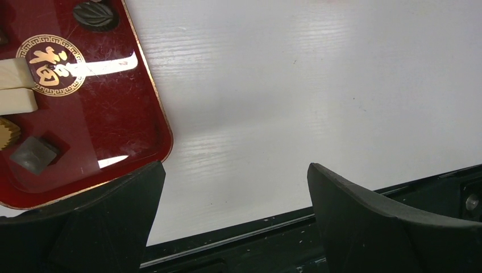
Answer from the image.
Query: If the gripper moved left, as seen from its wrist camera, would that carry it toward the grey-brown square? Return JSON.
Result: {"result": "yes"}
Query: In the camera view, is neither 'the gripper is right of the grey-brown square' nor 'the grey-brown square is left of the gripper' false? Return JSON.
Result: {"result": "yes"}
